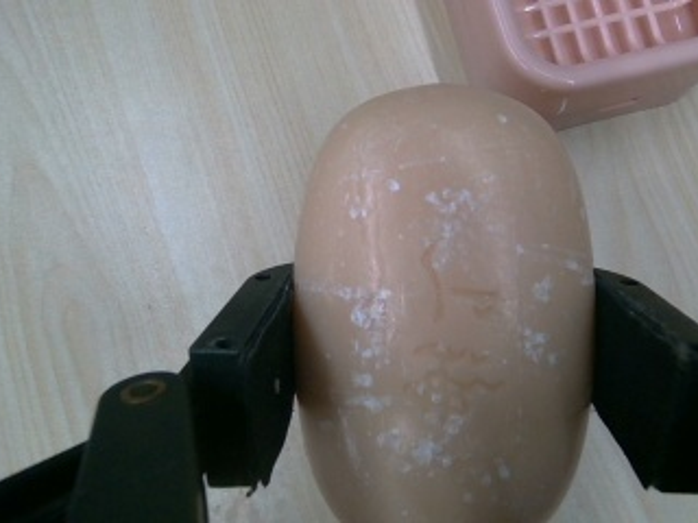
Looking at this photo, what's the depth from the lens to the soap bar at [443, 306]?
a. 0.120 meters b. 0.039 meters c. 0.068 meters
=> c
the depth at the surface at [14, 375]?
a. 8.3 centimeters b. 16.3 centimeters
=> b
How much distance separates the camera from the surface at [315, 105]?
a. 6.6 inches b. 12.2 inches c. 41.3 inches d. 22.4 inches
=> a
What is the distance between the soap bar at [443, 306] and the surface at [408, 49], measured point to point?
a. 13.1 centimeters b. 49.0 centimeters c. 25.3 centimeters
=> a
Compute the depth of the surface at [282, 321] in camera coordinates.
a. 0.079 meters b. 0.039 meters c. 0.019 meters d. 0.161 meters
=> a
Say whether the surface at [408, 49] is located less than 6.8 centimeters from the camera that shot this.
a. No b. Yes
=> a
